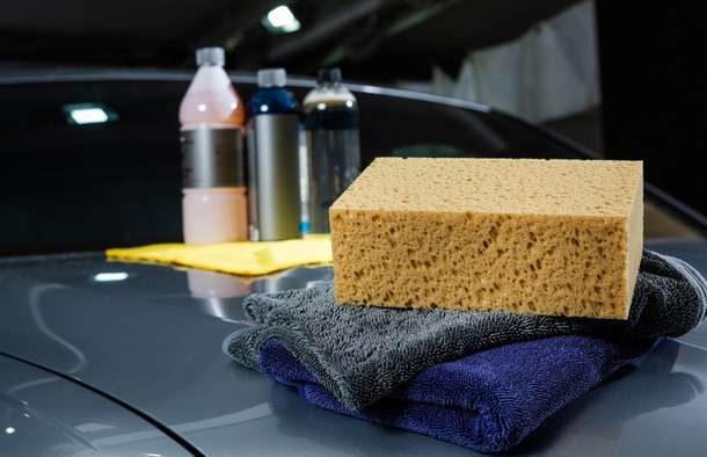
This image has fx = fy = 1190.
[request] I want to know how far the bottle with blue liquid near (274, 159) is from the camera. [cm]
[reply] 148.7 cm.
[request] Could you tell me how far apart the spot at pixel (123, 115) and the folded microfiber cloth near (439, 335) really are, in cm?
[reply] 89.2 cm.
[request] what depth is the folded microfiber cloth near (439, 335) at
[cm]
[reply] 84.7 cm.
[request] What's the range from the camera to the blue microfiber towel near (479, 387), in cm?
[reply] 80.5 cm.
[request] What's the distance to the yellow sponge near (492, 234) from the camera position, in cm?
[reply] 89.3 cm.
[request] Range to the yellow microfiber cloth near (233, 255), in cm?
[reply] 135.6 cm.
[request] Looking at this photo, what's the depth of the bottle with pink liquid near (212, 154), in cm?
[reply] 149.1 cm.
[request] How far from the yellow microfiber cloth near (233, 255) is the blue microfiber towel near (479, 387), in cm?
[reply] 60.0 cm.
